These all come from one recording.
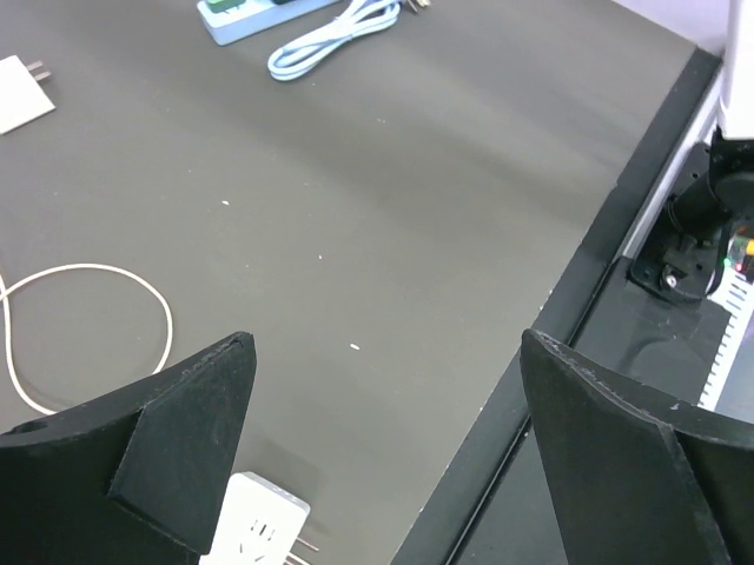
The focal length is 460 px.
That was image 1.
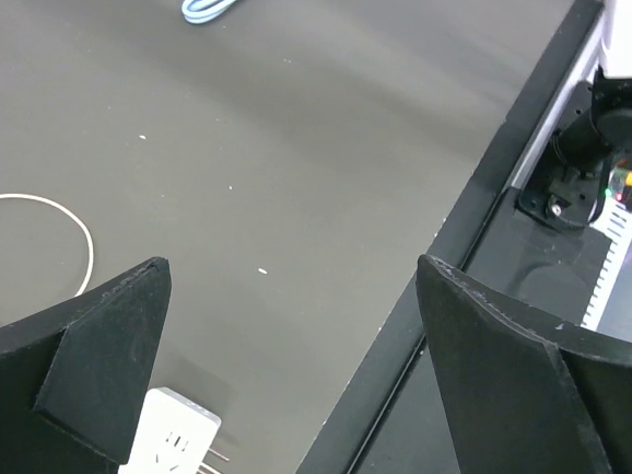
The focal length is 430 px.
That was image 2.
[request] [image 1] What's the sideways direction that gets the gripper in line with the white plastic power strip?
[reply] right
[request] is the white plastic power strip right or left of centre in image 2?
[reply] right
